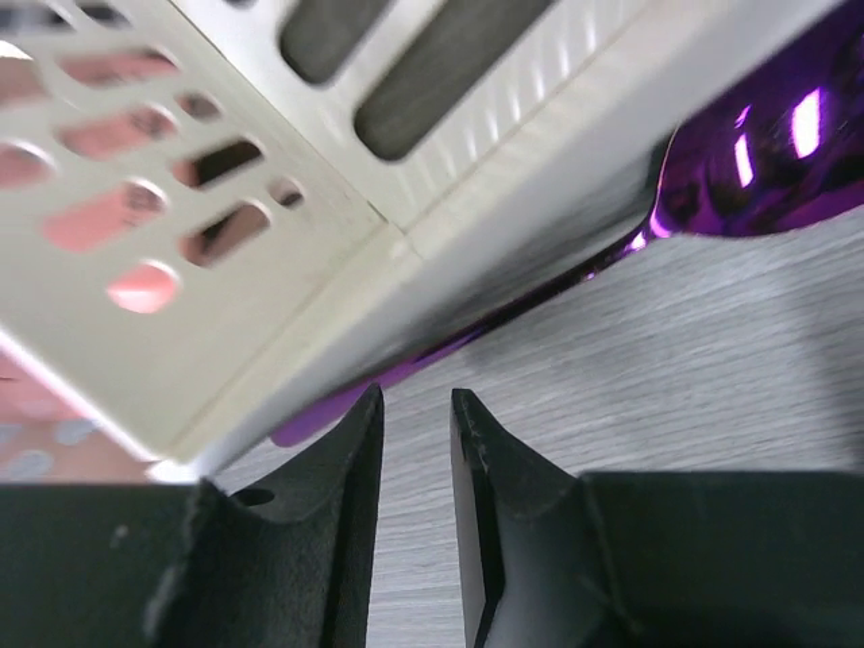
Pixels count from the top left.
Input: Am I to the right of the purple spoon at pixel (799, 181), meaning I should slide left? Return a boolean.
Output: false
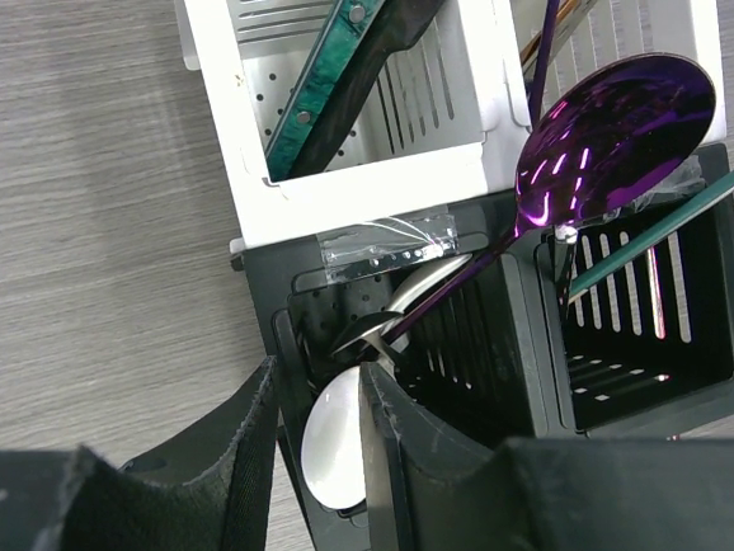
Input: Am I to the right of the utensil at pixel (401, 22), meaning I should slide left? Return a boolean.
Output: false
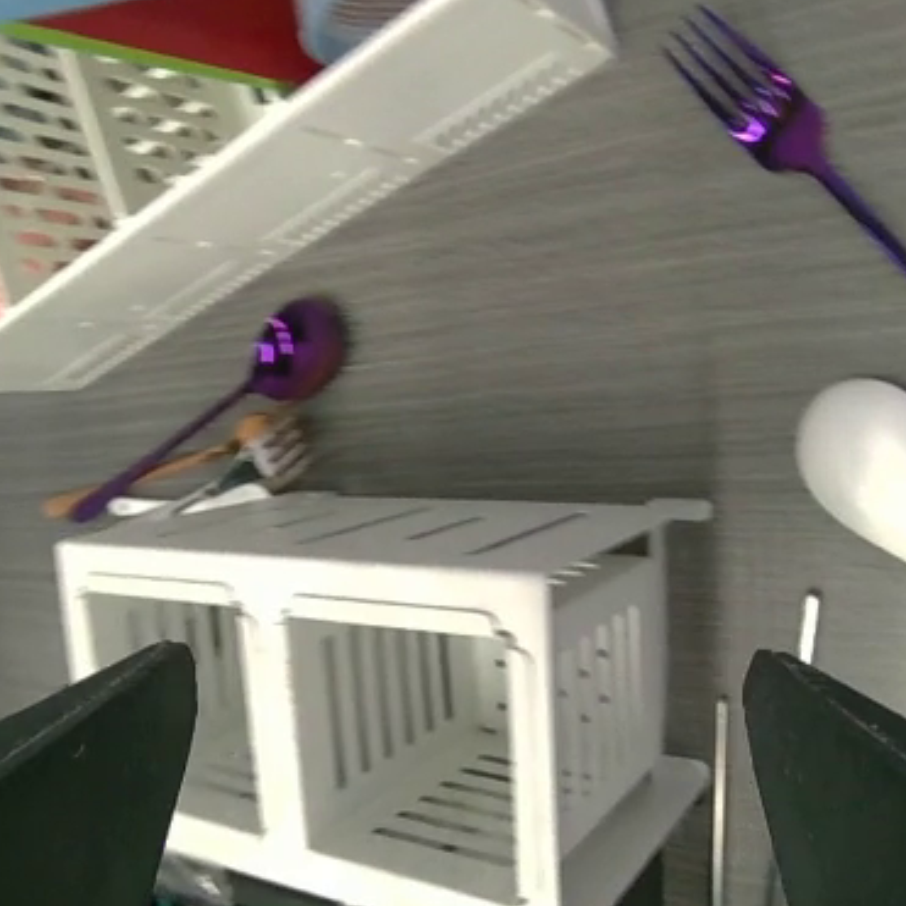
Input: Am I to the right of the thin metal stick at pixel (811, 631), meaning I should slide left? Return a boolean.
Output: false
